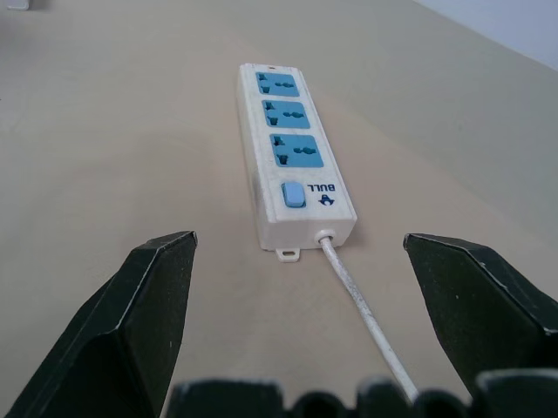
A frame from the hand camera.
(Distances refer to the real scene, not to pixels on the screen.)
> how far is it pixel (321, 232) to pixel (224, 201)
Answer in a sentence.
I'd say 2.8 in.
> Between pixel (321, 232) and pixel (315, 151), how much farther out is the latter? Tell me briefly.
Estimated 1.2 in.
> Please verify whether the lens is less than 21 in from pixel (224, 201). Answer yes or no.
yes
> Pixel (464, 290) or pixel (256, 191), which one's closer? Tell me briefly.
Should be pixel (464, 290).
> Please tell me the depth of pixel (479, 281) as seen from the camera. Answer in a sentence.
That's 2.8 in.
> In this picture, how far from the camera is pixel (168, 328)? Answer in a sentence.
It's roughly 3.1 in from the lens.
> What is the Euclidean distance between pixel (464, 290) and pixel (168, 328)? Tell me briefly.
Straight line: 2.6 in.
